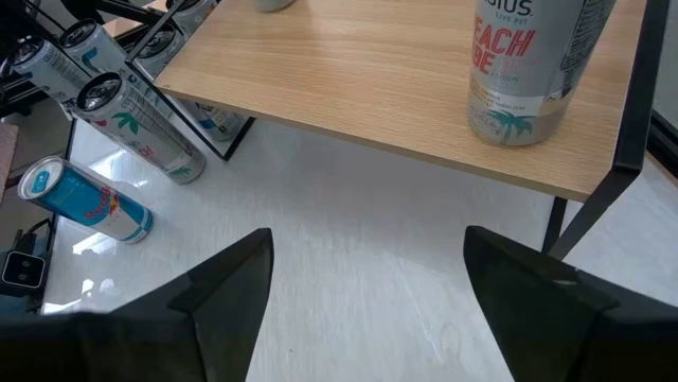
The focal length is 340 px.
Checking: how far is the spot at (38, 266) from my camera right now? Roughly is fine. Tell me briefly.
It's about 45 centimetres away.
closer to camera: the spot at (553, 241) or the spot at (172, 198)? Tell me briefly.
It's the spot at (553, 241).
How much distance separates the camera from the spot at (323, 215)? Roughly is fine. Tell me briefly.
That's 40 centimetres.
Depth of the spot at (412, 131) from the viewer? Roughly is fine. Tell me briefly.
25 centimetres, roughly.
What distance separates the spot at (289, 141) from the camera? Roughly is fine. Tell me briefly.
It's roughly 47 centimetres from the lens.
